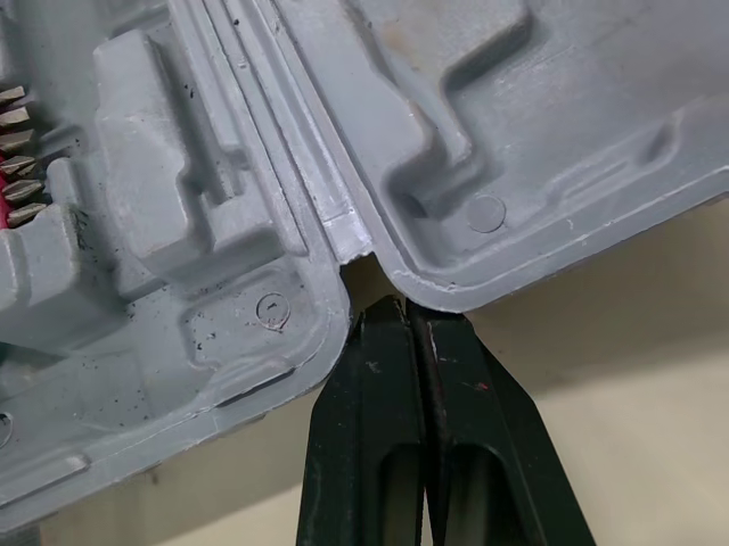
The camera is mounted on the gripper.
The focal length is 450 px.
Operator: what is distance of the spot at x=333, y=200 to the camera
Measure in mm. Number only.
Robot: 91
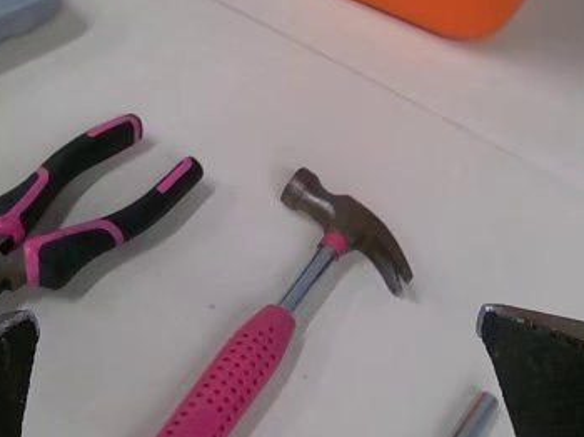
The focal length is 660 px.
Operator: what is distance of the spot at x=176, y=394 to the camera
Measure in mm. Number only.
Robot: 241
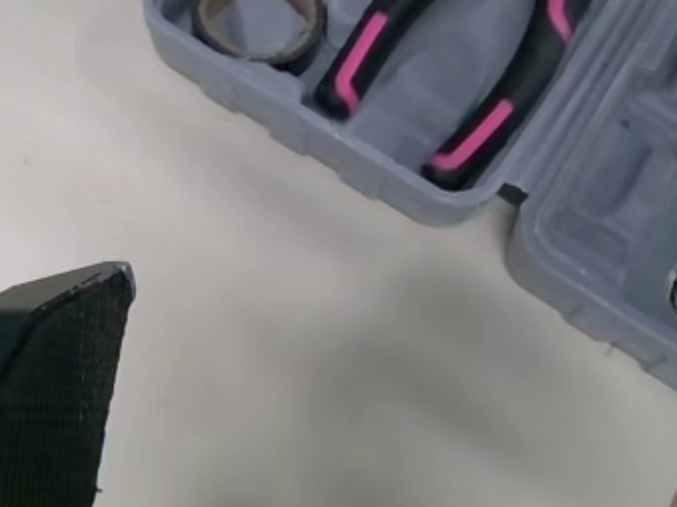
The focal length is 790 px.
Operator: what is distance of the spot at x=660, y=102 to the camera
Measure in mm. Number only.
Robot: 257
